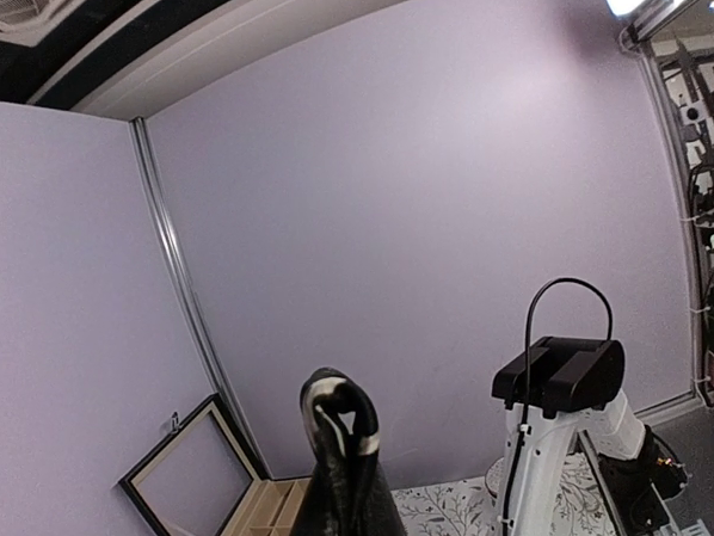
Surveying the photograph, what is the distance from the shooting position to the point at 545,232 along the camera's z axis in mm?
674

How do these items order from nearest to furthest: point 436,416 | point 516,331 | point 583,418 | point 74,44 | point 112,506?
point 583,418
point 112,506
point 516,331
point 436,416
point 74,44

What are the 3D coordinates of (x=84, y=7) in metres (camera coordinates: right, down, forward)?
(-1.368, -1.318, 1.439)

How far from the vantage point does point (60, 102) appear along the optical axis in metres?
2.045

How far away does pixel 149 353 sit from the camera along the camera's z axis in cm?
70.2

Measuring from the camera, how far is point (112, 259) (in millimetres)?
672

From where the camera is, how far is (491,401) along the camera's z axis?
2.460 feet

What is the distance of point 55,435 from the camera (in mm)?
447

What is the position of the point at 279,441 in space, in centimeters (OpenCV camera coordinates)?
(-17.9, 40.6, 88.4)

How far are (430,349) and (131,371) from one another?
560mm

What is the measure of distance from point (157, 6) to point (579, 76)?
2.051 metres

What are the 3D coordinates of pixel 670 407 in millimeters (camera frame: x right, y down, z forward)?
(653, 289, 641)

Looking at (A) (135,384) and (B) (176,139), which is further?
(B) (176,139)

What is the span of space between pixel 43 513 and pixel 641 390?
1065 mm

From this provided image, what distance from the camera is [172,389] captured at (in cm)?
72.9

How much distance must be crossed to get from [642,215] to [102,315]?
0.989 m

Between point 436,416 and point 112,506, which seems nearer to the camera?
point 112,506

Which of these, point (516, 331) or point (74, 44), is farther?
point (74, 44)

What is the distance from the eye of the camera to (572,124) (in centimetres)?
62.5

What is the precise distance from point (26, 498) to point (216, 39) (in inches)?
94.25

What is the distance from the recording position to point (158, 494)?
0.573 metres

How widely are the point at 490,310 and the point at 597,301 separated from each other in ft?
0.695

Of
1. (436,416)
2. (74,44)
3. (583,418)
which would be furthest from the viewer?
(74,44)
